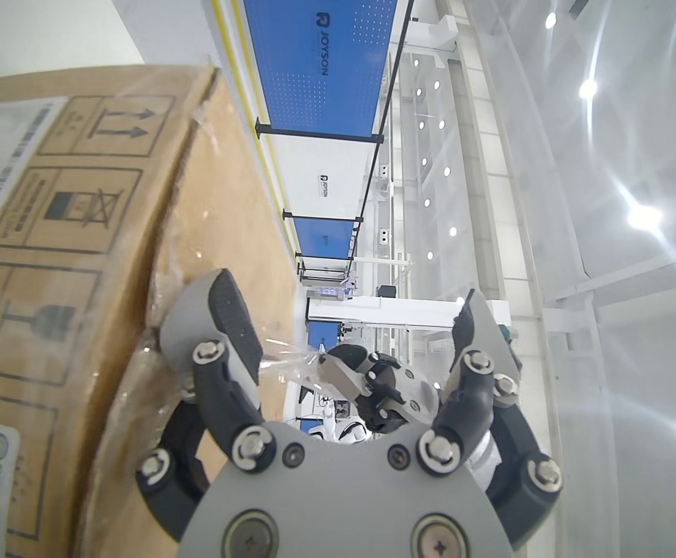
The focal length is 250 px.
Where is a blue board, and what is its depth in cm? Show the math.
Location: (320, 53)
Edge pixels: (257, 68), (383, 68)
Size in the image = 383 - 257 = 126 px
Actual size ≈ 91.8 cm
Depth = focal length × actual size / size in the image = 250 × 91.8 / 126 = 182.1 cm
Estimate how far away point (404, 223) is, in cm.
895.8
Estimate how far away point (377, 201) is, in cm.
878.8
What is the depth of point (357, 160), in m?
2.581
